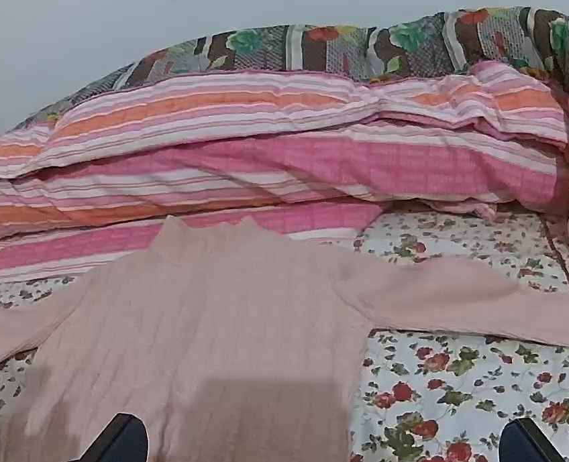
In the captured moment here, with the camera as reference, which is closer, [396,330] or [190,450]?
[190,450]

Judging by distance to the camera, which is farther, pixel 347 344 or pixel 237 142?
pixel 237 142

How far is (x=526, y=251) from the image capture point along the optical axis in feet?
1.594

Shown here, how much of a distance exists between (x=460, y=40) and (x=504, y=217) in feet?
0.972

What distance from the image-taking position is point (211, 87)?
0.603m

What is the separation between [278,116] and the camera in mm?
561

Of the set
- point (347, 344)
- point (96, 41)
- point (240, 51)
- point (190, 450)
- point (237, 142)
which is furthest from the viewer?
point (96, 41)

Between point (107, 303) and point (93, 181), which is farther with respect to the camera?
point (93, 181)

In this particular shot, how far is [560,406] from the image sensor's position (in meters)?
0.255

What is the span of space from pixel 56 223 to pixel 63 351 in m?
0.309

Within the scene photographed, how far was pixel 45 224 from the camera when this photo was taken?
2.100 ft

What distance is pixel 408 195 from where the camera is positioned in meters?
0.554

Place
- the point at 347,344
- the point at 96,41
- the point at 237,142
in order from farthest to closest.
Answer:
1. the point at 96,41
2. the point at 237,142
3. the point at 347,344

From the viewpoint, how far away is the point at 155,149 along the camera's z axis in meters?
0.582

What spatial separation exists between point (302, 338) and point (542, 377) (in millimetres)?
221

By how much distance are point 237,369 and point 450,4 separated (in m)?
0.696

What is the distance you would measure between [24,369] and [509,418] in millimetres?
490

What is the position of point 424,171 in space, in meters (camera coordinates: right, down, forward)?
(0.187, -0.085, 0.540)

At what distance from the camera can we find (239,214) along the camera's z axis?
603 mm

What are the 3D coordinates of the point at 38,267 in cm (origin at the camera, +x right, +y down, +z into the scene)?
(-39.9, 4.3, 58.6)

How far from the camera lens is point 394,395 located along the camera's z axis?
11.80 inches

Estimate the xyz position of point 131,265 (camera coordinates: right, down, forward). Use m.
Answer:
(-0.212, 0.042, 0.547)

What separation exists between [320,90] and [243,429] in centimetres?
49.0
